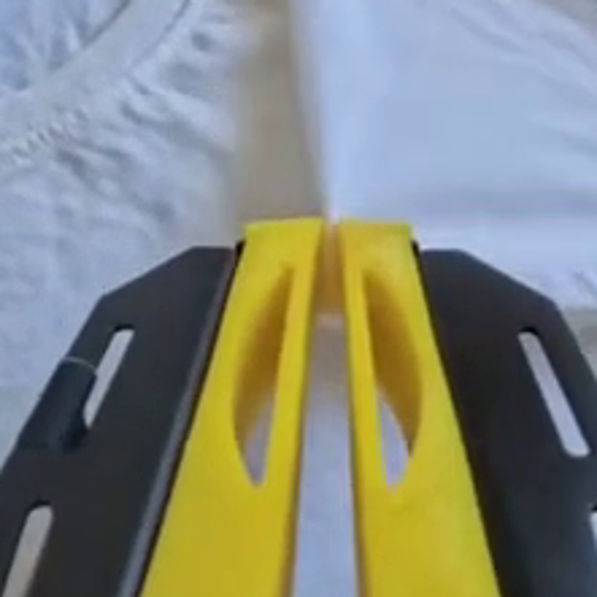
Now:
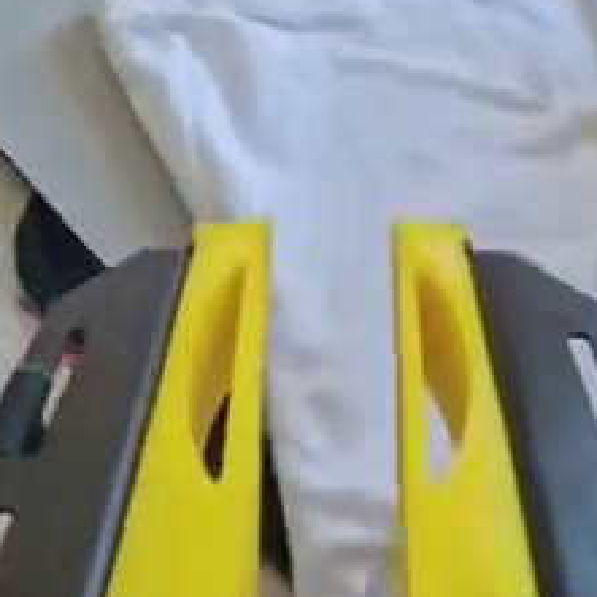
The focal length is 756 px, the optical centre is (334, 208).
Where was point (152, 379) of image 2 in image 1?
moved
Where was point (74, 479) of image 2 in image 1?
on the gripper
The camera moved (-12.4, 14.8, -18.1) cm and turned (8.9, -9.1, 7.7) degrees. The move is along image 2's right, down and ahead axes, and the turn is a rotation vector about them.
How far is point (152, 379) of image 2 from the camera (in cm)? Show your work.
Same point in image 1: it moved, so can't triangulate
Estimated depth ~ 9.0 cm
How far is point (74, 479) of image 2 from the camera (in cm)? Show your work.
Same point in image 1: it moves with the camera, so can't triangulate
Estimated depth ~ 7.7 cm
